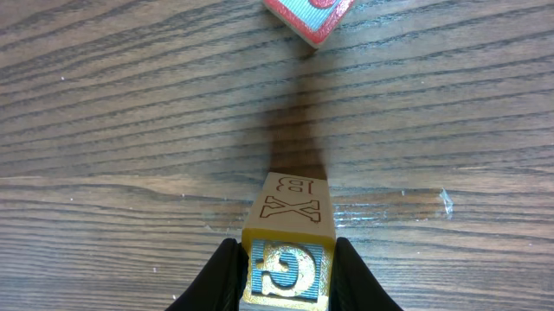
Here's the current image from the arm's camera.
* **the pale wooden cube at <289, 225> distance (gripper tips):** 1.2 cm
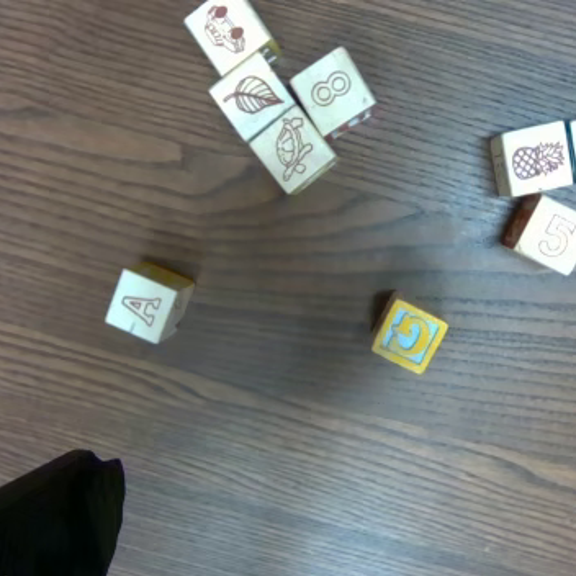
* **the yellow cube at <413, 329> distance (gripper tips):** 17.2 cm
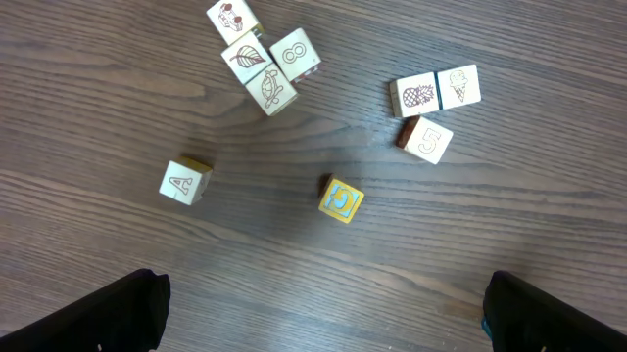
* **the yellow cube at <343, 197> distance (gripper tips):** 17.2 cm
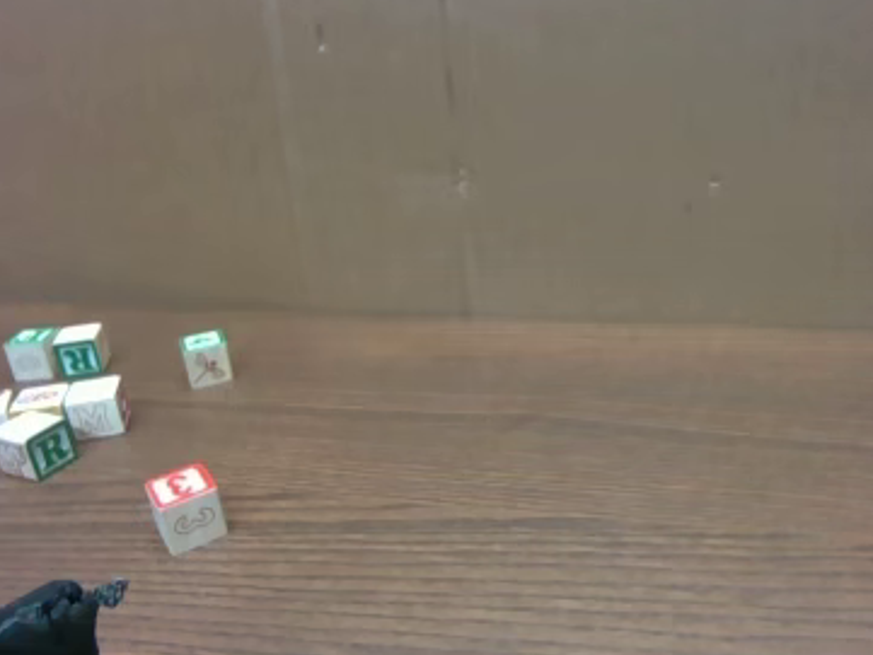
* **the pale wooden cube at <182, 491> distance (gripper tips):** 34.6 cm
